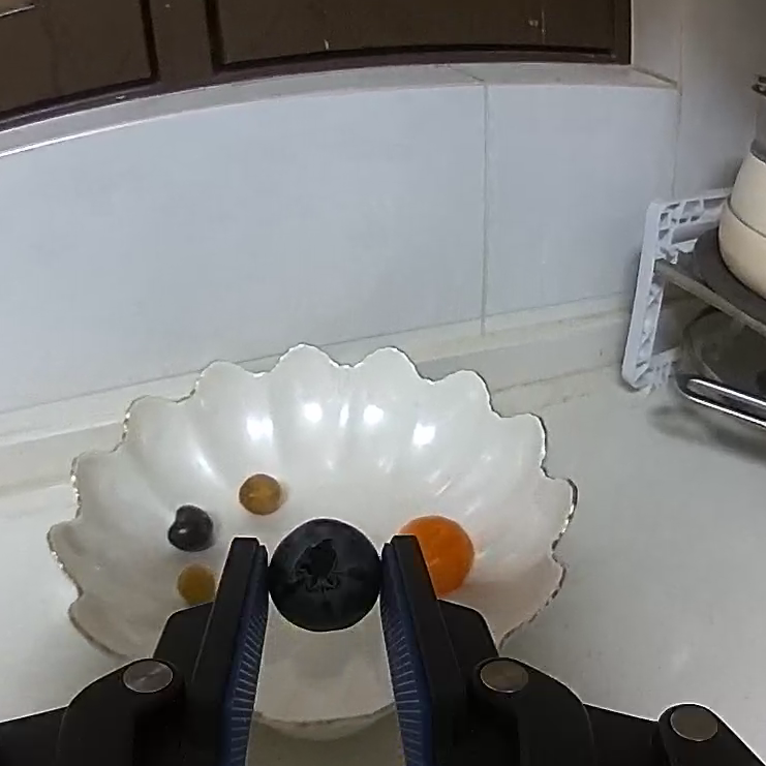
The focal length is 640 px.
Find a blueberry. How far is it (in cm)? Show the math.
Location: (325, 573)
Edges: (325, 518), (325, 632)
Span in pixels = 632 − 518 = 114 px
Real span ≈ 2.2 cm
Depth = focal length × real span / span in pixels = 640 × 2.2 / 114 = 12.4 cm
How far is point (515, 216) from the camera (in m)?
0.458
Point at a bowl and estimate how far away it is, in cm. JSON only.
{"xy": [314, 419], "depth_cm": 44.9}
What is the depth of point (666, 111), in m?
0.434
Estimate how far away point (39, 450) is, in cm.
44.8
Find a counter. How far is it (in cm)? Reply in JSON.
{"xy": [675, 604], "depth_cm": 32.2}
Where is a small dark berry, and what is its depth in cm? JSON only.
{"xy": [188, 528], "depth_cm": 37.7}
